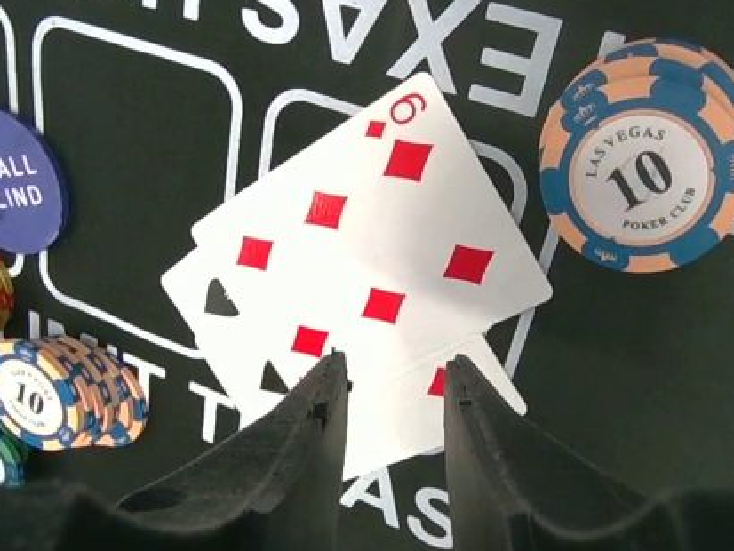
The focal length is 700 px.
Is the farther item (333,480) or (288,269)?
(288,269)

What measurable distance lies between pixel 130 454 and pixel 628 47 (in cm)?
21.6

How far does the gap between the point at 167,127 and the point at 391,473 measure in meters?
0.12

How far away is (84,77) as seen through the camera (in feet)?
0.67

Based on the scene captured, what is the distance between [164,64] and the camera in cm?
19.2

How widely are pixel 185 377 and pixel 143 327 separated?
0.02m

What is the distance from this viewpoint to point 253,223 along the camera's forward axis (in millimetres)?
198

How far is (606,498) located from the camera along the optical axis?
7.3 cm

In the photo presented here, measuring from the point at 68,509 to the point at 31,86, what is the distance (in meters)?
0.21

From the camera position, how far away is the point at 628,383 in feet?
0.56

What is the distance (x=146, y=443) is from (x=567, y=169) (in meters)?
0.18

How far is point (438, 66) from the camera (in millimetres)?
161

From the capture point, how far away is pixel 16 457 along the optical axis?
0.27 meters

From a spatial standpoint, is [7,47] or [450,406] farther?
[7,47]

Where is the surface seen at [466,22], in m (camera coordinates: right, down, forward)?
(0.022, -0.057, 0.155)

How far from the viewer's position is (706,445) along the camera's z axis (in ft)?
0.55

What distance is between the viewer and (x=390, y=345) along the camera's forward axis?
0.20 metres

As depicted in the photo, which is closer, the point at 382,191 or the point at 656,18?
the point at 656,18

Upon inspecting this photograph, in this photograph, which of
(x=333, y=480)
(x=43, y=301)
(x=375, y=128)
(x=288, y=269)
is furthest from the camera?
(x=43, y=301)

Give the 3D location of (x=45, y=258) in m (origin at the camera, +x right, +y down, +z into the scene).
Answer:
(-0.108, -0.006, 0.238)

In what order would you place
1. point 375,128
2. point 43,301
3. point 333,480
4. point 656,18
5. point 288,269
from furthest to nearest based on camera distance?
point 43,301, point 288,269, point 375,128, point 656,18, point 333,480

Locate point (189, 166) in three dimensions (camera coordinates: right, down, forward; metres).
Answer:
(-0.050, -0.031, 0.201)

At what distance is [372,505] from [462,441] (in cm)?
12.9
